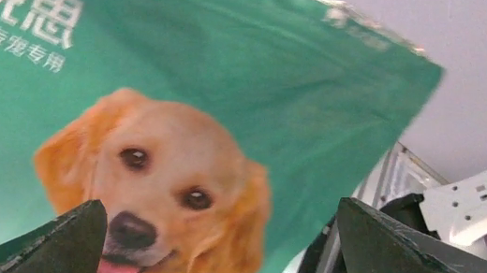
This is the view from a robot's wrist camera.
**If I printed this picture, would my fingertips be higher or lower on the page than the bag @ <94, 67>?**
lower

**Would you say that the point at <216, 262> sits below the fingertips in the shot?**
yes

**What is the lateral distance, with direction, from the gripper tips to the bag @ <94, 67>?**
54 millimetres left

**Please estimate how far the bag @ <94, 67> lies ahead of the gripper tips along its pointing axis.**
58 millimetres

